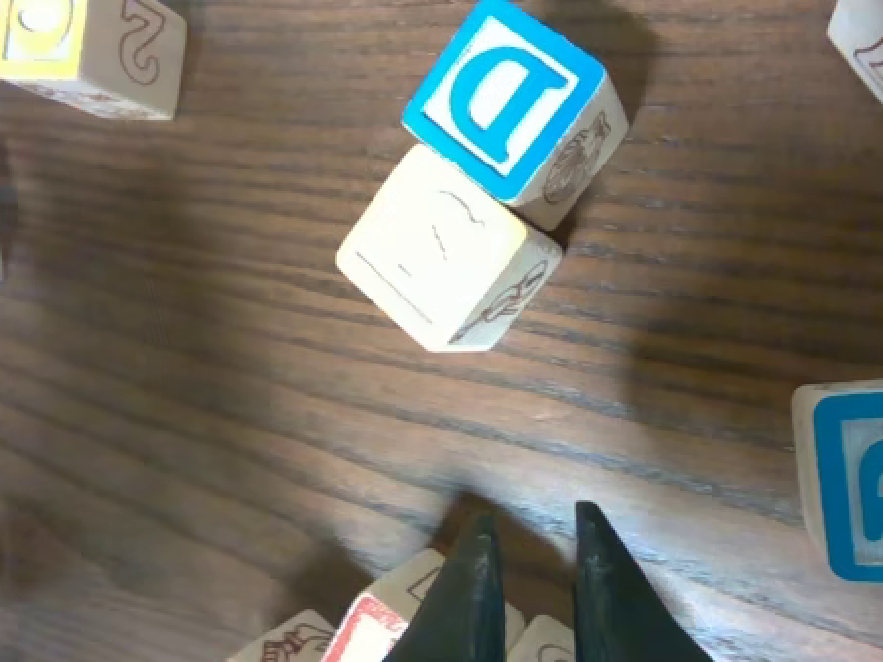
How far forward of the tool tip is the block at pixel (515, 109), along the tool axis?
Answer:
5.2cm
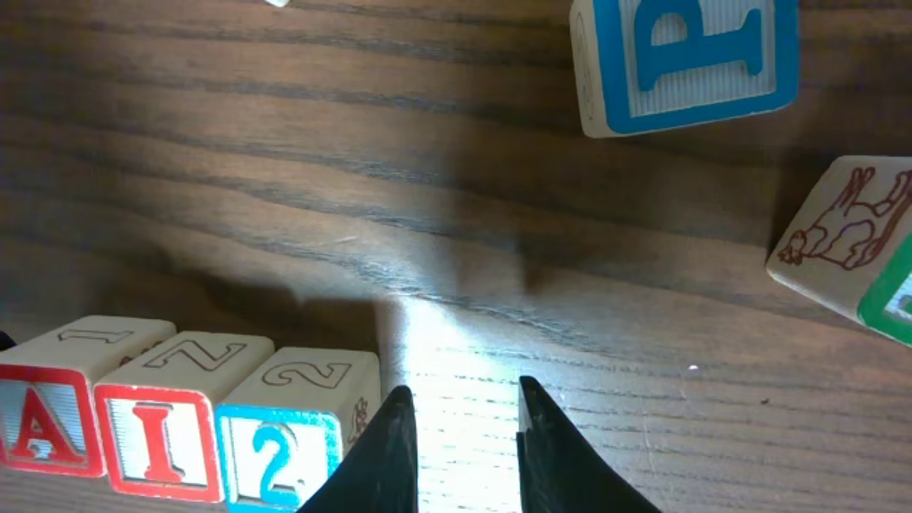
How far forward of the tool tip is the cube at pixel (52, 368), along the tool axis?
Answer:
1.2cm
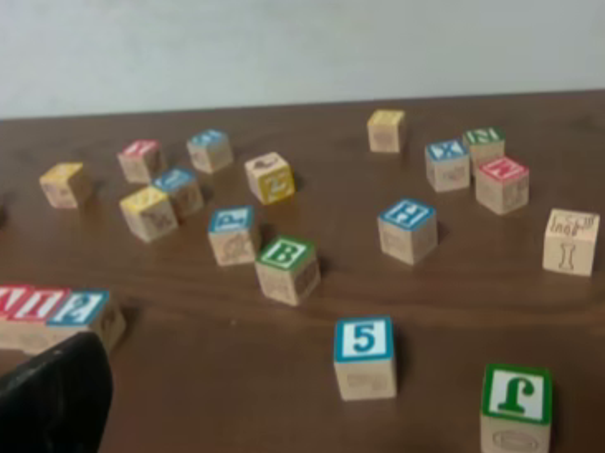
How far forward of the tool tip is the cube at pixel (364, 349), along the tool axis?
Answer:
14.2cm
